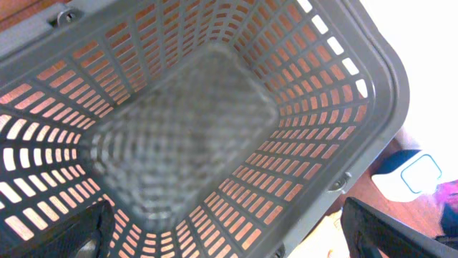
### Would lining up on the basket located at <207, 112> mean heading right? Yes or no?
No.

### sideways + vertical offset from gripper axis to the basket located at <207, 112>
Left by 4.4 centimetres, then down by 10.3 centimetres.

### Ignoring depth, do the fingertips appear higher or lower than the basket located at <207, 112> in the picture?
Lower.

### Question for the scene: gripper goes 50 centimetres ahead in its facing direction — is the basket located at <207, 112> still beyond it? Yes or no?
No.

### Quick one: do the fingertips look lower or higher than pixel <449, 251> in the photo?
Higher.

